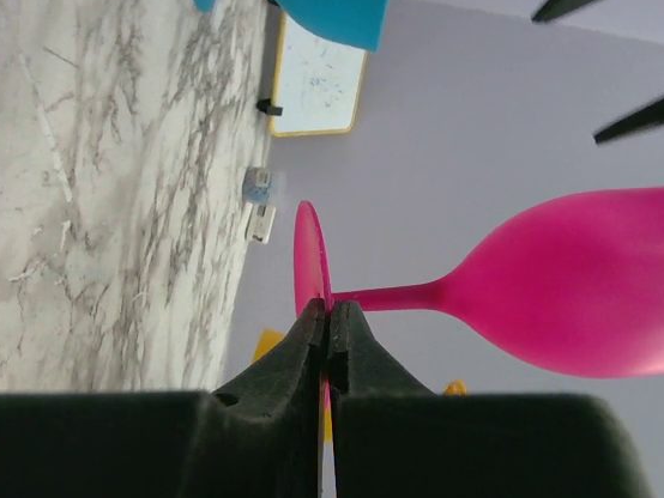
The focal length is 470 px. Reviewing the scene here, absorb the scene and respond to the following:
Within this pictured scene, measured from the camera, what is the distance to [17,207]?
24.7 cm

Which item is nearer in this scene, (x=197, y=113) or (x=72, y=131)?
(x=72, y=131)

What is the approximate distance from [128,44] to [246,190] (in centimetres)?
39.8

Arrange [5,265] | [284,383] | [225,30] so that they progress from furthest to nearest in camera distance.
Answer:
1. [225,30]
2. [5,265]
3. [284,383]

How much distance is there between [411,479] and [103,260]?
358 millimetres

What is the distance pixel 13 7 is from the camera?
0.221 metres

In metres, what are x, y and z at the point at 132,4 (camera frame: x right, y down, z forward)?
(-0.132, -0.163, 0.316)

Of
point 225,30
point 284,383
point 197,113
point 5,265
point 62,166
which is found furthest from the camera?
point 225,30

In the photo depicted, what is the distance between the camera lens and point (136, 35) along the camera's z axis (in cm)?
32.8

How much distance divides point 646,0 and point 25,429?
981 millimetres

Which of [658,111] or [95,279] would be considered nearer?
[658,111]

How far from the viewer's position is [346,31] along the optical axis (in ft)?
1.326

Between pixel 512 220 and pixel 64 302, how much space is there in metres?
0.275

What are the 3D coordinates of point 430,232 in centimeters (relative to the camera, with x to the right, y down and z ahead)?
(18.0, -2.9, 85.2)

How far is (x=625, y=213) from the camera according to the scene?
6.66 inches

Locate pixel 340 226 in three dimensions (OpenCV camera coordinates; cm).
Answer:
(1.7, -4.0, 85.8)

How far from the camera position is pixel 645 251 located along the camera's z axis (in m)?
0.160

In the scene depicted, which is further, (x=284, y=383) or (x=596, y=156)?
(x=596, y=156)

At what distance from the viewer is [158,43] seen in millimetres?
364

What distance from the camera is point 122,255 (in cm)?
37.3

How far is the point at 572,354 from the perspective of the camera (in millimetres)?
167

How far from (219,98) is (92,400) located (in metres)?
0.535

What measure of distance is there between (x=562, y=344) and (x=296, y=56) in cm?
63.1
